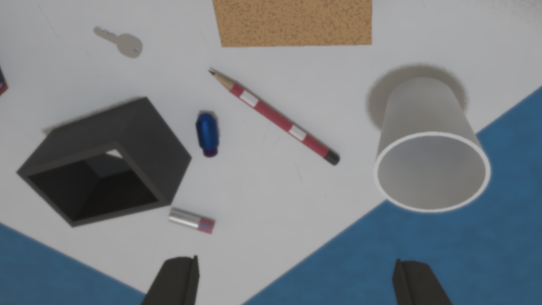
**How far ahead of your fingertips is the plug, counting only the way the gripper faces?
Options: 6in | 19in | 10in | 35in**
10in

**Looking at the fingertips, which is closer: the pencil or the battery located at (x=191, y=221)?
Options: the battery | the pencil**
the pencil

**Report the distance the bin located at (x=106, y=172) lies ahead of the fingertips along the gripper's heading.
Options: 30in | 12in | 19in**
12in

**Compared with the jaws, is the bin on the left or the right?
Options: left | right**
left

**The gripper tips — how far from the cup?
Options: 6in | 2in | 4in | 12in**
12in

